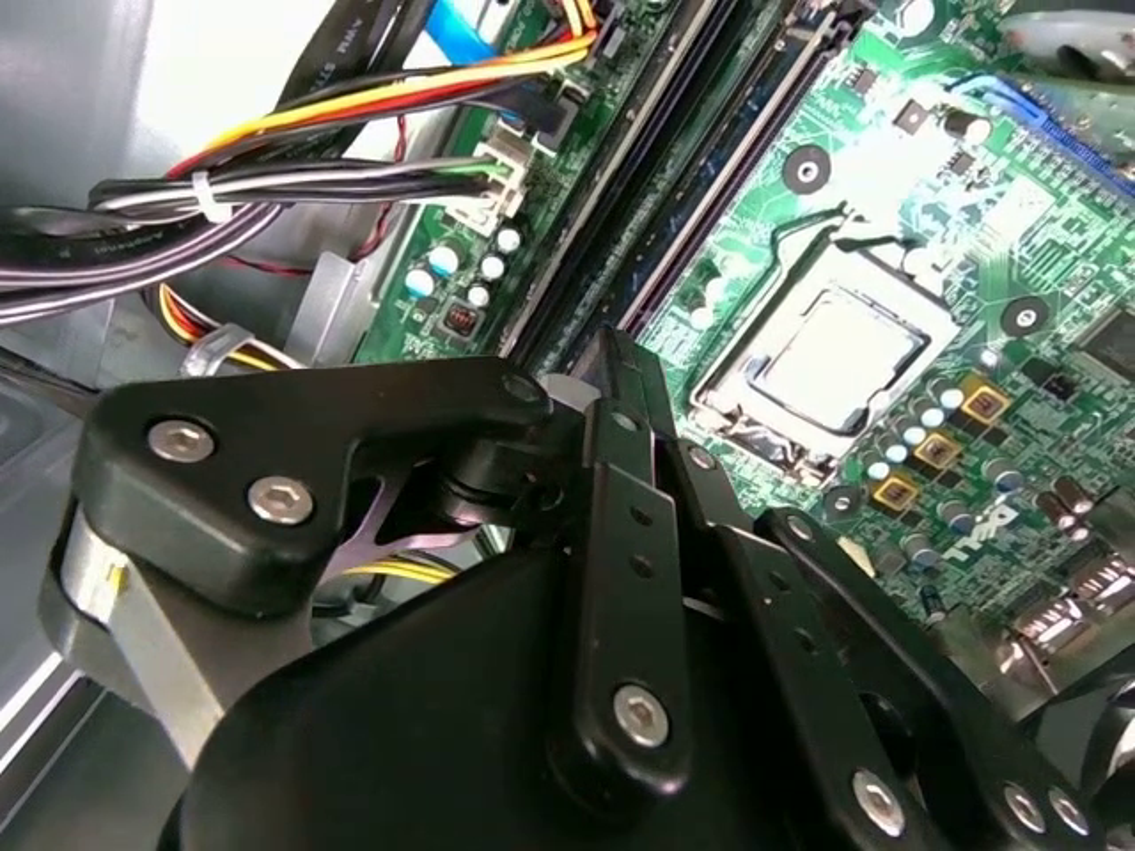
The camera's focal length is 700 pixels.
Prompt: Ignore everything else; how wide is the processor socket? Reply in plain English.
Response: The true width of the processor socket is 2.0 inches.

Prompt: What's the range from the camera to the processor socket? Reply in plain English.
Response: From the viewpoint of this photo, the processor socket is 7.6 inches away.

